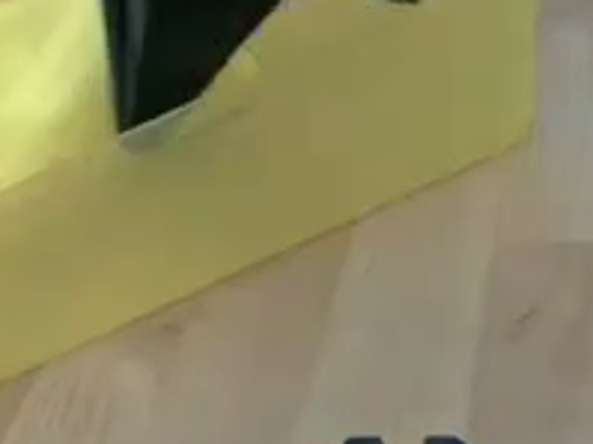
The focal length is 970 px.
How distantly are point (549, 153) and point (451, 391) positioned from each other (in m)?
0.096

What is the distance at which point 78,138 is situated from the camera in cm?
32.7

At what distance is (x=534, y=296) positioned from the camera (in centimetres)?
26.9

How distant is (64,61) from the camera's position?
0.341 meters

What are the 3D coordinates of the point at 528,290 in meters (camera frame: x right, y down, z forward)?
(0.066, 0.020, 0.270)

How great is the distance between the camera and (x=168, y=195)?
286 mm

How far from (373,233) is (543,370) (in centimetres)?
7.9

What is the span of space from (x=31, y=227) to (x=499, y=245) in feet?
0.448

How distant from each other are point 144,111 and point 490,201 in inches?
4.41

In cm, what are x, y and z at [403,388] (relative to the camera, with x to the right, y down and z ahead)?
(2.9, 4.6, 25.9)

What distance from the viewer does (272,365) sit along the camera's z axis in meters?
0.280

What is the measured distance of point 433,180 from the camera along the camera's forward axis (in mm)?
314

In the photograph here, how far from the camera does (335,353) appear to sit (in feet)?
0.904

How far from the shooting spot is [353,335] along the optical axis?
279mm

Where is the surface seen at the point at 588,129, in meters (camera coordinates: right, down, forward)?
(0.094, -0.029, 0.311)

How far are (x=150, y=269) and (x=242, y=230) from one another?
0.031 m

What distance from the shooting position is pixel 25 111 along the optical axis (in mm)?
333

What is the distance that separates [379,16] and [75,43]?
0.123m
